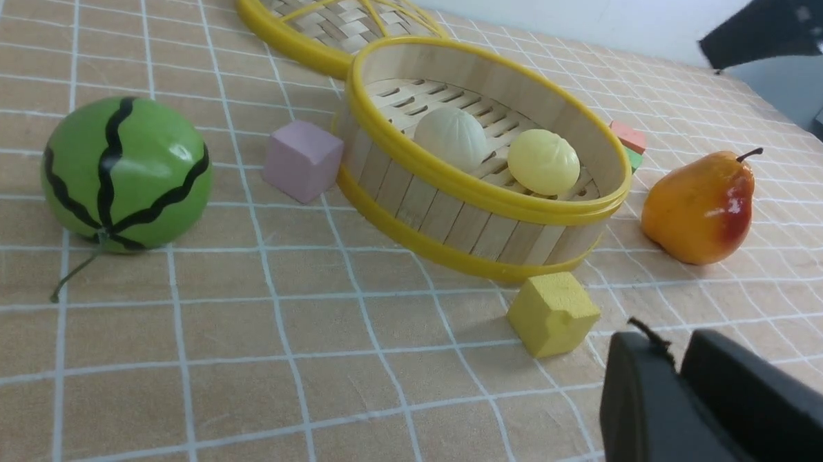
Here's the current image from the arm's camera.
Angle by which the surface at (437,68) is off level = 82°
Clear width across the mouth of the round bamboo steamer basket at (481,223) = 21.6 centimeters
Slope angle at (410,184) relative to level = 86°
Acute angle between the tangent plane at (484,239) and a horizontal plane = 87°
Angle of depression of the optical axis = 36°
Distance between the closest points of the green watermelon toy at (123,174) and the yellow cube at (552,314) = 18.3 centimeters
